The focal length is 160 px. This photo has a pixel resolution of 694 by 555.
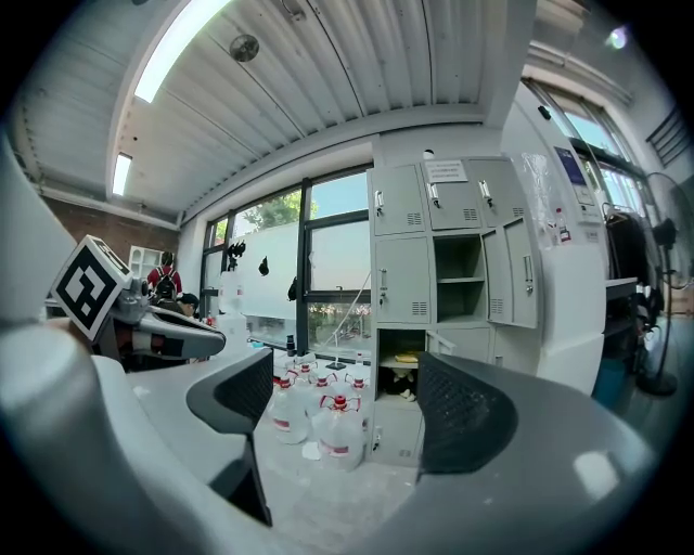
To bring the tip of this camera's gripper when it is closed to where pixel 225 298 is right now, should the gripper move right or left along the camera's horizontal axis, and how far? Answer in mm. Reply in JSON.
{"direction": "left", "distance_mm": 1186}

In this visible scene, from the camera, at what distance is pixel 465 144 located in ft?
3.378

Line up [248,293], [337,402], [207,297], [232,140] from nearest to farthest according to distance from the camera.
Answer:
[337,402] → [232,140] → [248,293] → [207,297]

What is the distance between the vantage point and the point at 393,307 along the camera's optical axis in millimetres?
769

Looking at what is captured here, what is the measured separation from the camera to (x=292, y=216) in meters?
2.031

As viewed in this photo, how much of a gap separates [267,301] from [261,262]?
21.39 inches

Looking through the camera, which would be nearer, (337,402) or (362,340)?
(337,402)

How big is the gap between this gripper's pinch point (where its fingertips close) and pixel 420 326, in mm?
735

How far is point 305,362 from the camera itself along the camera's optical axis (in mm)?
1492

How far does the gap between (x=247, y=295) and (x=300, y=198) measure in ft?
5.075

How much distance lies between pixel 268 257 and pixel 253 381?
2264mm

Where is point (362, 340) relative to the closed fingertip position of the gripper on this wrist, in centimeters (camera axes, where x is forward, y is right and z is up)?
(145.4, 18.9, -61.3)

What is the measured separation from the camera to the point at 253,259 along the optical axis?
219.9 cm

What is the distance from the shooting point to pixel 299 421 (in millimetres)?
842

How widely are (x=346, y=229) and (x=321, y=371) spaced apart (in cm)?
142.4

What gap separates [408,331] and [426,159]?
1.092 meters

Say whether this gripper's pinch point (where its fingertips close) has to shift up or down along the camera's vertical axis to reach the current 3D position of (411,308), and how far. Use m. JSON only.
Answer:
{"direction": "down", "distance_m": 0.109}

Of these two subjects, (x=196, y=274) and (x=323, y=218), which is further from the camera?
(x=196, y=274)

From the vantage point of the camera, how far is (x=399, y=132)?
1282mm

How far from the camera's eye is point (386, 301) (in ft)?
2.568

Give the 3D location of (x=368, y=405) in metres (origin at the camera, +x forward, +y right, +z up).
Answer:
(0.748, 0.129, -0.719)

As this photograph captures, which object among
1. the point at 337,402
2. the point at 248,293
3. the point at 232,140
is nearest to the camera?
the point at 337,402

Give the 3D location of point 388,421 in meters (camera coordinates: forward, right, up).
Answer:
(0.689, 0.238, -0.790)

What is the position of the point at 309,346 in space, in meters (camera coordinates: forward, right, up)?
(1.746, -0.395, -0.817)

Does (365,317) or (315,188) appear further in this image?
(315,188)

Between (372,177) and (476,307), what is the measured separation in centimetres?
95.6

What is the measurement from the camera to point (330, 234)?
178.0 cm
